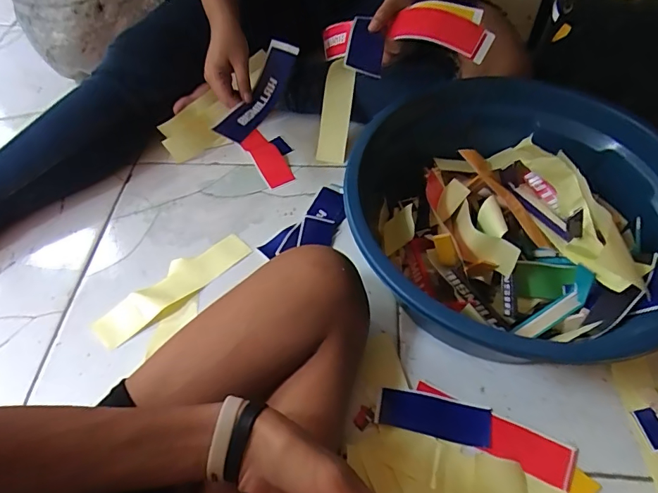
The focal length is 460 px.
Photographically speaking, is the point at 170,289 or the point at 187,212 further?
the point at 187,212

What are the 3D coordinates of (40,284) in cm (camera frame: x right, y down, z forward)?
(-36.7, 4.8, 58.2)

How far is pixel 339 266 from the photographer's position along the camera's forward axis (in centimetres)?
44.3

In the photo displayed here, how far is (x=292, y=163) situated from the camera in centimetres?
68.9

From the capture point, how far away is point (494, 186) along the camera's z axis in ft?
1.85

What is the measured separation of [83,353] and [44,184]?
0.883ft

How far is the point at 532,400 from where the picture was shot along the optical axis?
473 millimetres

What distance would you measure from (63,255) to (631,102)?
2.563 ft

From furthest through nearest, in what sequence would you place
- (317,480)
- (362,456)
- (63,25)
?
(63,25) → (362,456) → (317,480)

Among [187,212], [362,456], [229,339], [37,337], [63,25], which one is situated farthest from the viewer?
[63,25]

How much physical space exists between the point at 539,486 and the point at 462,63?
0.48 metres

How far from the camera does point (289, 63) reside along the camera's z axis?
670 mm

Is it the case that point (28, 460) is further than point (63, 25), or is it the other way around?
point (63, 25)

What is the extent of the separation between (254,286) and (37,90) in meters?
0.70

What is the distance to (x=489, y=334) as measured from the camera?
38.1 centimetres

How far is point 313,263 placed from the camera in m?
0.43

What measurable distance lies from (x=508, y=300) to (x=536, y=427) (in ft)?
0.42

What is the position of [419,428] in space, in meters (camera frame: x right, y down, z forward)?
(0.090, 0.181, 0.454)

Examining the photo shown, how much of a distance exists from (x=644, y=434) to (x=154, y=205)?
64.4cm

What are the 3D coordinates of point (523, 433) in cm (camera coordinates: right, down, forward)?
(19.3, 18.5, 45.2)

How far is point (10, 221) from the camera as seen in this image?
63.2cm

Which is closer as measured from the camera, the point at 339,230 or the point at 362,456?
the point at 362,456

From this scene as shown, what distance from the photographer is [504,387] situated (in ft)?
1.57
